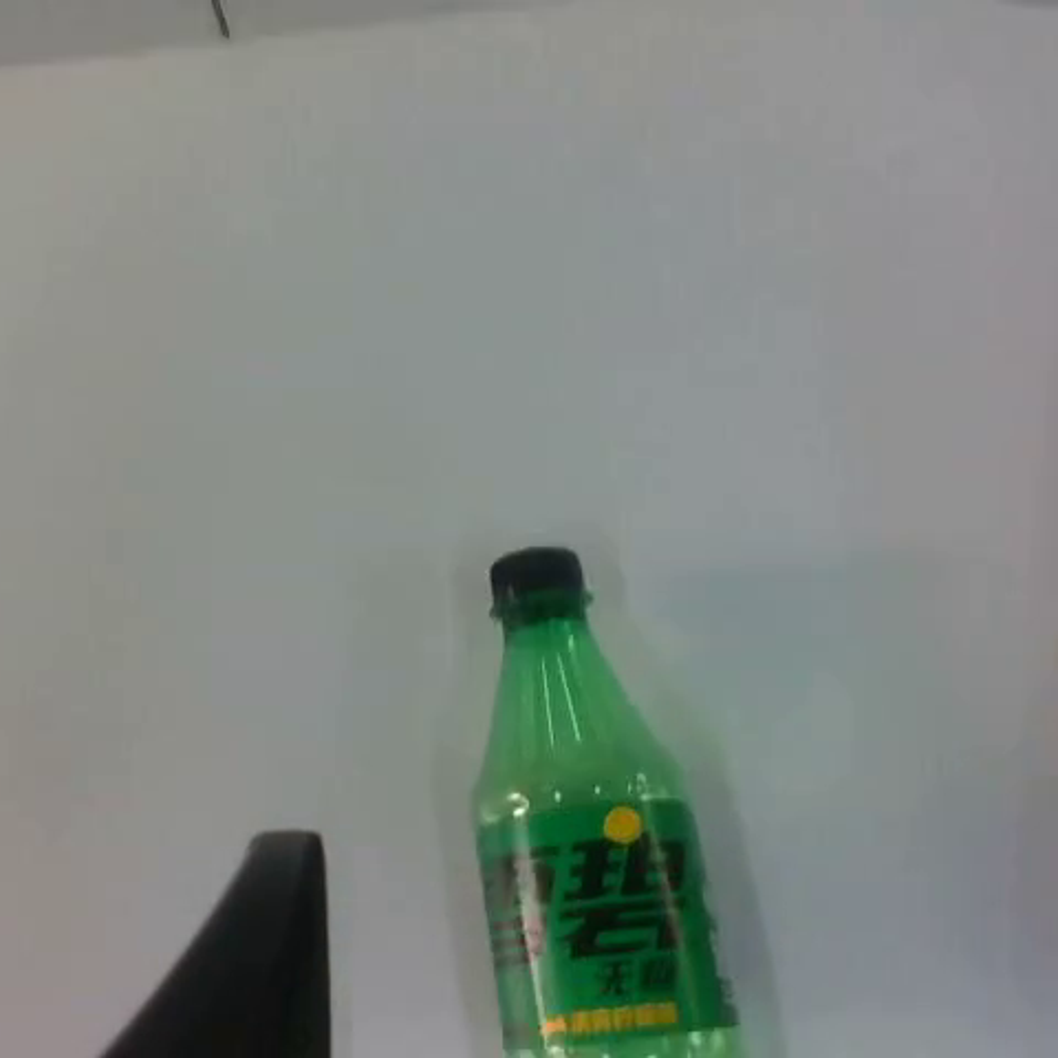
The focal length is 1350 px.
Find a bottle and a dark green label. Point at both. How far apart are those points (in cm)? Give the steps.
Bottle: at (585, 825), depth ≈ 36.1 cm
Dark green label: at (596, 891), depth ≈ 35.4 cm
Gap in the image plane ≈ 1.6 cm
Depth gap = 36.1 − 35.4 = 0.7 cm
Straight-line distance = √(gap in the image plane² + depth gap²) = √(1.6² + 0.7²) = 1.7 cm
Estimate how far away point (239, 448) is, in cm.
48.4
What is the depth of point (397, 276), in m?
0.504
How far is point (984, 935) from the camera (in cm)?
39.2
